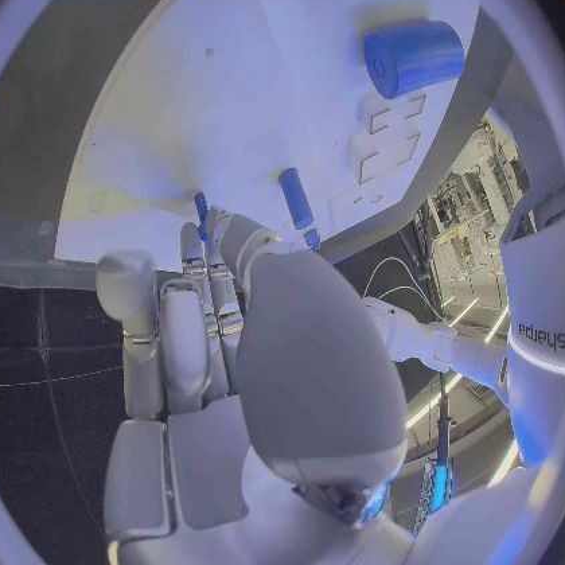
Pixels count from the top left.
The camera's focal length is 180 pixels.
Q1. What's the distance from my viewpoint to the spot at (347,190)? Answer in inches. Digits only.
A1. 8.4

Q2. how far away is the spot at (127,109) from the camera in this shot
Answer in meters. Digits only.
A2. 0.047

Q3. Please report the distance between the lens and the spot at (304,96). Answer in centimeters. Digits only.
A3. 9.1

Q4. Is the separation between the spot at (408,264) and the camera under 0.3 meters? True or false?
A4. false

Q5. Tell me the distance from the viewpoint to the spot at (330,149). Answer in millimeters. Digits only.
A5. 144

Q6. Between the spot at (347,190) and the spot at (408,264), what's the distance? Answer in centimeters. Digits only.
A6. 68.3

